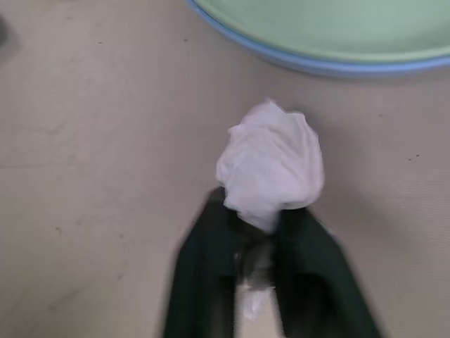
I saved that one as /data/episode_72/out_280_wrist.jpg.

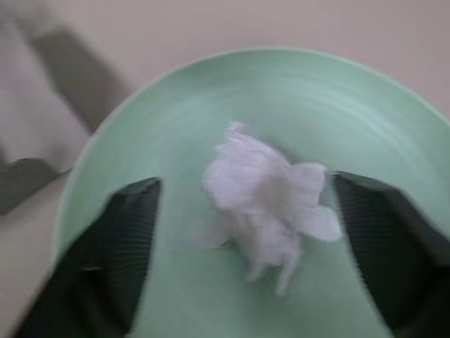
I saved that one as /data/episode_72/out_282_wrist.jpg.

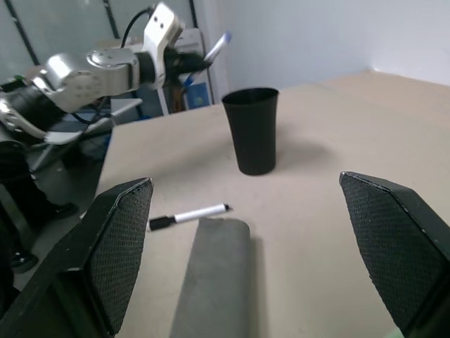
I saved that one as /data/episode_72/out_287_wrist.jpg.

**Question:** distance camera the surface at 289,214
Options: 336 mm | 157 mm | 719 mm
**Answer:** 336 mm

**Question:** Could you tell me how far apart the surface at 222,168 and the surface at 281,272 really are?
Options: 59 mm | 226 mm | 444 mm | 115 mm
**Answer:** 226 mm

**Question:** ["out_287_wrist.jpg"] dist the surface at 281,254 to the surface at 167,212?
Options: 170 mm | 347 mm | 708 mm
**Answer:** 170 mm

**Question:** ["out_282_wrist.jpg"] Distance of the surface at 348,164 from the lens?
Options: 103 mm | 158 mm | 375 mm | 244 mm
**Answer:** 158 mm

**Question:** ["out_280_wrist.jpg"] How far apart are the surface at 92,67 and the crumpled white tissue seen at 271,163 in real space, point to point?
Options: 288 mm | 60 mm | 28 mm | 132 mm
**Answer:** 132 mm

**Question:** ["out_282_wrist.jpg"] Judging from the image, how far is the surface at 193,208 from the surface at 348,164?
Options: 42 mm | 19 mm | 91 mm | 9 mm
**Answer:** 91 mm

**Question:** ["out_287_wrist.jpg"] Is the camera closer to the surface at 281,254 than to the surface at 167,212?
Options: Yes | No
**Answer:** Yes

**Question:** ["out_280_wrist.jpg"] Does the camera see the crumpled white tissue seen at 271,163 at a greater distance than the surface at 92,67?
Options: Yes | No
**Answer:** No

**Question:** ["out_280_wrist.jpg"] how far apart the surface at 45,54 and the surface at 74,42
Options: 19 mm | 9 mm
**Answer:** 19 mm

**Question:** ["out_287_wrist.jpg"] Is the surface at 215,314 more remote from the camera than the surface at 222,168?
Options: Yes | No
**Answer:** No

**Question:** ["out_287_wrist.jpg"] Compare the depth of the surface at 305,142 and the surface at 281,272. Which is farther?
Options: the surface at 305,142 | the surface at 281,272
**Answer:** the surface at 305,142

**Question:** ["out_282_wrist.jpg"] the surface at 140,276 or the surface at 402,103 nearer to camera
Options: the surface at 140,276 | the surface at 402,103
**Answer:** the surface at 140,276

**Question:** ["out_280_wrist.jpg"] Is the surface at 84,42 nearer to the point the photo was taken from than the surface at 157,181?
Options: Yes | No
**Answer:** No

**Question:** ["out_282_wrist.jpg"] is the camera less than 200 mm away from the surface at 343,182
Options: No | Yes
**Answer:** Yes

